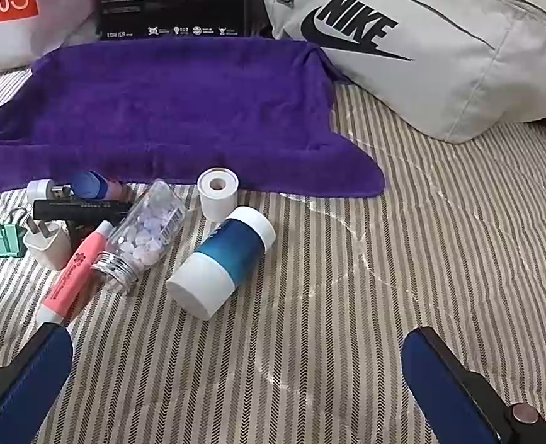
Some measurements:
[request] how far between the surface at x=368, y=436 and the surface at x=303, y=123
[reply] 27.8 centimetres
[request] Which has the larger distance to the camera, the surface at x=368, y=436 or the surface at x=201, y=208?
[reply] the surface at x=201, y=208
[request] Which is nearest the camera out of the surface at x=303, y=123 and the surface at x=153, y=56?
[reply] the surface at x=303, y=123
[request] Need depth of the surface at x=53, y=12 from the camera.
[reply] 39.5 centimetres
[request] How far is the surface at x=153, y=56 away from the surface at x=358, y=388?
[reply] 41.2 centimetres
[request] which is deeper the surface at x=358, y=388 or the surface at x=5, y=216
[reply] the surface at x=5, y=216
